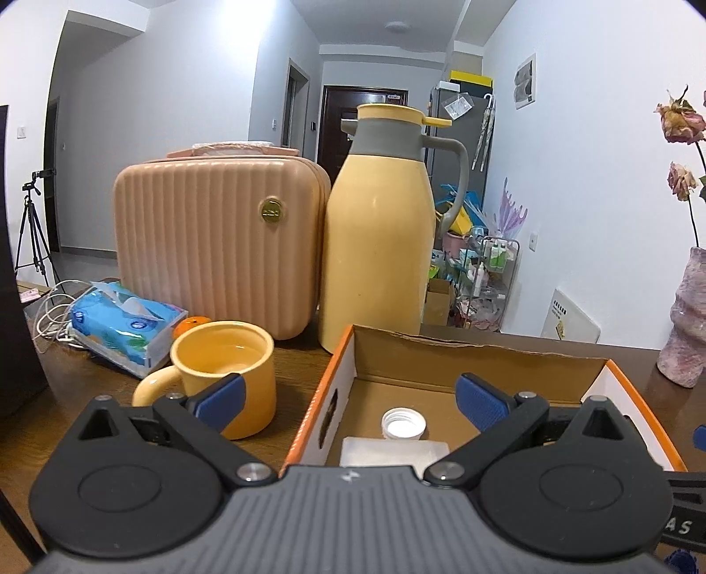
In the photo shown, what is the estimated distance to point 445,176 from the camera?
264.9 cm

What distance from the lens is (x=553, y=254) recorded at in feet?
4.52

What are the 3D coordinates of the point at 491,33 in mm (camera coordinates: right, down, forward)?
(1344, -2513, 2207)

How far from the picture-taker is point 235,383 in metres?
0.12

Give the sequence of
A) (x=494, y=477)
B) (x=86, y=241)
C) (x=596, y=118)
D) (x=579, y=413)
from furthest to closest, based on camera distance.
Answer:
(x=86, y=241) > (x=596, y=118) > (x=579, y=413) > (x=494, y=477)

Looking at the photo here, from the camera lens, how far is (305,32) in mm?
2877

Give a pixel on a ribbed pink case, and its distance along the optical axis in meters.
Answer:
(212, 247), 0.372 meters

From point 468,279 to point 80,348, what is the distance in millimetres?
2056

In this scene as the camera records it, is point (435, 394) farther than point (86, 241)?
No

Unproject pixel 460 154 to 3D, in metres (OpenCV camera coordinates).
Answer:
(0.130, -0.168, 0.356)

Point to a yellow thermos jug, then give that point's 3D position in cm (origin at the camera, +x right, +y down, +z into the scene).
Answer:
[380, 230], at (3.1, -7.0, 35.4)

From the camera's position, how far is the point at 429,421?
313mm

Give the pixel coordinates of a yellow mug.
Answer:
(225,375)

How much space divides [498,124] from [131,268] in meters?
2.74

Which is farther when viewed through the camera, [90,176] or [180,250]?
[90,176]

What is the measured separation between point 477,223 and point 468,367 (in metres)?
2.10

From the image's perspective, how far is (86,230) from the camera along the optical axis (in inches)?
106.99

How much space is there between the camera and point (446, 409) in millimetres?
330

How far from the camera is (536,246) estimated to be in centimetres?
157.2

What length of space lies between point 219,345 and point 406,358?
0.20 meters

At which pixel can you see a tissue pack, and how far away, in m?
(128, 327), 0.304 m
